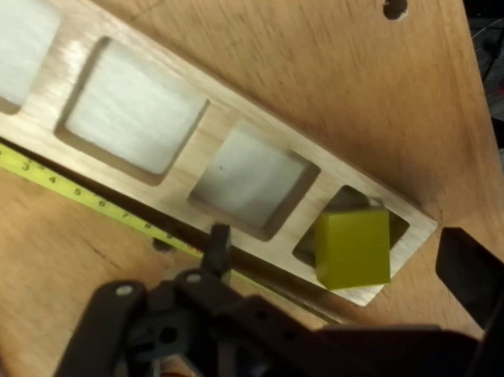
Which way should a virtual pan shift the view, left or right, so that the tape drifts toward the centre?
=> Left
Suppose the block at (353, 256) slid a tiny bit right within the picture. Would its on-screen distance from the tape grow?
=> Yes
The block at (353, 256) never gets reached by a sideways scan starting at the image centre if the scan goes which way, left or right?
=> Left
